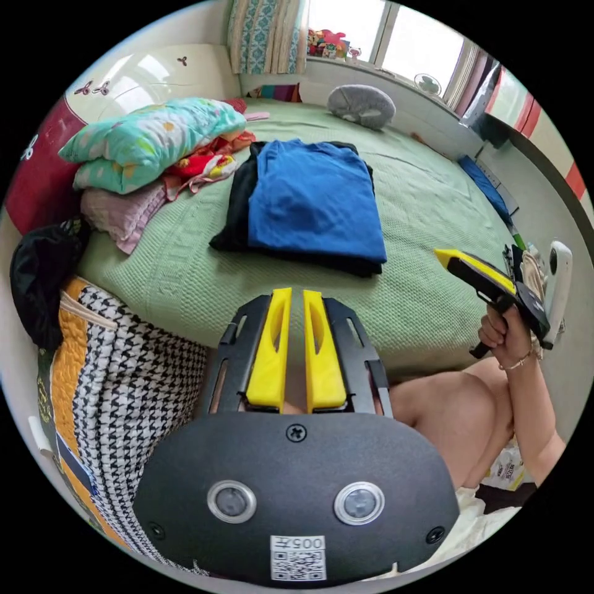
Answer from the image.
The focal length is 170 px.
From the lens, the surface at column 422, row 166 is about 62 cm away.
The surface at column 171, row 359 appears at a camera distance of 39 cm.
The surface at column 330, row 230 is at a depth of 28 cm.
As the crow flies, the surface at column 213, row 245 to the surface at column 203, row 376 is 56 cm.
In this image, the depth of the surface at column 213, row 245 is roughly 29 cm.
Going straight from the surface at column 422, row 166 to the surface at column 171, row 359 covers 137 cm.
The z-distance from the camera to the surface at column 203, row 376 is 60 cm.
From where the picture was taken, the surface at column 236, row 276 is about 29 cm away.
